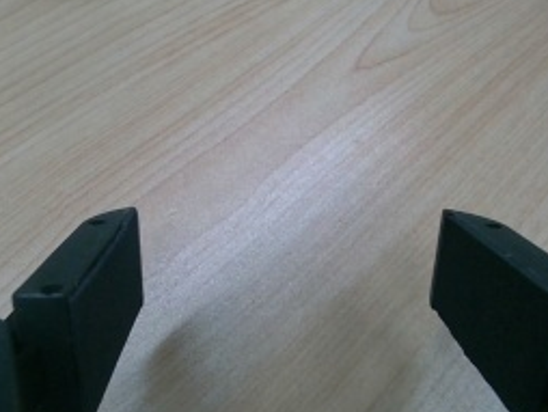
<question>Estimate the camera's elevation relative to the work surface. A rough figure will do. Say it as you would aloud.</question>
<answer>One hundred thirteen millimetres</answer>
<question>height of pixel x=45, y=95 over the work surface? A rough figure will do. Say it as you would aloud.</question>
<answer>Zero millimetres</answer>
